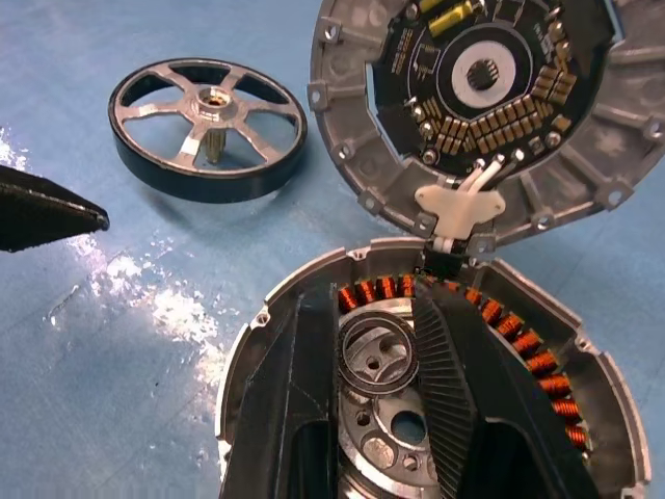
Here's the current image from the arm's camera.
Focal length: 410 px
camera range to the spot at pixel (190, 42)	291 mm
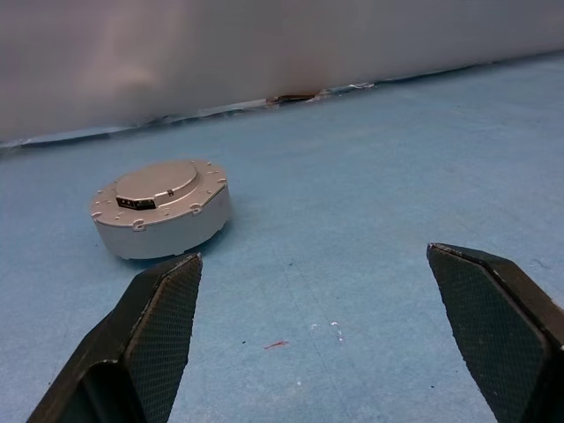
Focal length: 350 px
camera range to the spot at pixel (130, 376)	61 mm
